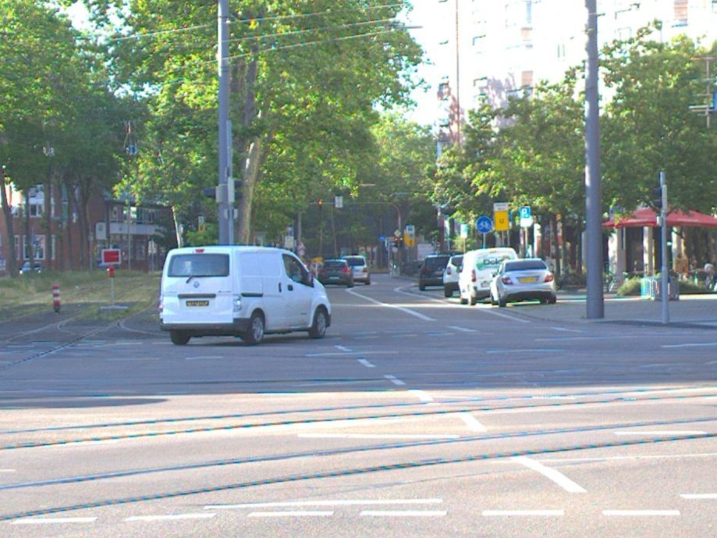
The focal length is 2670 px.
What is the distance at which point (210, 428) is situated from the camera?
82.0 feet

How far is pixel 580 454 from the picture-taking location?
21.0 metres

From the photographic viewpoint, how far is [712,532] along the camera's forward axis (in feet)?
48.9

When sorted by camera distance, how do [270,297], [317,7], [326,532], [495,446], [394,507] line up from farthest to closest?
[317,7]
[270,297]
[495,446]
[394,507]
[326,532]

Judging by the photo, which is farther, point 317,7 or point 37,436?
point 317,7

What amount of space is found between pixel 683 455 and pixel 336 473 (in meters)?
2.83

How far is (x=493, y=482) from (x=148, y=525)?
10.9ft

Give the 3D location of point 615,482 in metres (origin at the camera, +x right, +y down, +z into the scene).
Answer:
(1.75, 1.44, 18.19)

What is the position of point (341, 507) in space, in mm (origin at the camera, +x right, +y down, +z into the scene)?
(-106, 1474, 16648)

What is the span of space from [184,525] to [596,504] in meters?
2.72

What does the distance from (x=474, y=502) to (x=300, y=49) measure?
62.7m

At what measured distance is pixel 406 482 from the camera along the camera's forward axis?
1857 centimetres

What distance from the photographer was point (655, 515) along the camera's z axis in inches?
628

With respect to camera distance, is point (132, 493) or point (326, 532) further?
point (132, 493)

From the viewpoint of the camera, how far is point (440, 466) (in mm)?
20147

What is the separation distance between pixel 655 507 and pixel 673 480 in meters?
1.78

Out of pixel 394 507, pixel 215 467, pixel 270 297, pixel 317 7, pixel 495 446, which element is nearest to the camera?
pixel 394 507

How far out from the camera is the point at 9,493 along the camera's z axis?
727 inches

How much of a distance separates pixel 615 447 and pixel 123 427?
538 centimetres

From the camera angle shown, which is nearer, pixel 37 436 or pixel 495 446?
pixel 495 446

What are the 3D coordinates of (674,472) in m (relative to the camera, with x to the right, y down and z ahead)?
(2.22, 1.42, 18.72)

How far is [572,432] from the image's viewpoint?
23.5m

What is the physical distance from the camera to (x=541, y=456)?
20633mm
